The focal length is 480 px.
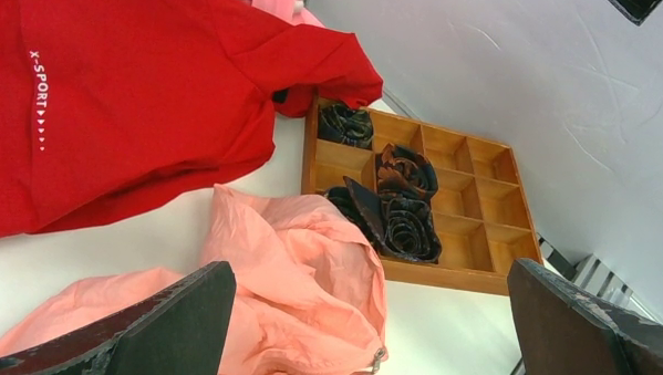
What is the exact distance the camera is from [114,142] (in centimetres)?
48.4

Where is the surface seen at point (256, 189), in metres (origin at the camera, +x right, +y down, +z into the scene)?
(-0.096, 0.003, 0.635)

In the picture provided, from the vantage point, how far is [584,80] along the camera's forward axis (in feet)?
2.177

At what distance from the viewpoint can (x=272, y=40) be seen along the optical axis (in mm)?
550

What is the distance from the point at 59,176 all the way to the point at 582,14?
0.660 metres

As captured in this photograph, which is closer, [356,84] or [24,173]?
[24,173]

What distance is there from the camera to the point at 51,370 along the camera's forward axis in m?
0.072

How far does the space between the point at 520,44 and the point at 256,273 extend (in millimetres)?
528

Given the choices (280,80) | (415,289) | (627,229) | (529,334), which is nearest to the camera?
(529,334)

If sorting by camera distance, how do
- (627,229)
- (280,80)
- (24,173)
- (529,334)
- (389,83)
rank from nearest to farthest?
1. (529,334)
2. (24,173)
3. (280,80)
4. (627,229)
5. (389,83)

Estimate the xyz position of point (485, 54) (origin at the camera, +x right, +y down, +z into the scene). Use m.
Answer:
(0.247, -0.213, 0.755)

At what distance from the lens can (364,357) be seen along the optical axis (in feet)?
1.535

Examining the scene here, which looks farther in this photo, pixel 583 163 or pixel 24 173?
pixel 583 163

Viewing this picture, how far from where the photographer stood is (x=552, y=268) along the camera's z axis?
2.531 ft

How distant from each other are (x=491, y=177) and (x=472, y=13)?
0.261 meters

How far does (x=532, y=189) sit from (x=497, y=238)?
0.571ft

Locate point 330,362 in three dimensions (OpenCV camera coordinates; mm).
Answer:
(-1, 170, 459)

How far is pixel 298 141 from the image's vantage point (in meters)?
0.709

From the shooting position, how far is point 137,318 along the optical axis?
100 millimetres

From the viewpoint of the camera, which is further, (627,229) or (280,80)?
(627,229)

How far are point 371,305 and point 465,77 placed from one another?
0.455m

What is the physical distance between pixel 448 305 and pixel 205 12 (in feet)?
1.496

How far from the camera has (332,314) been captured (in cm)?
47.1
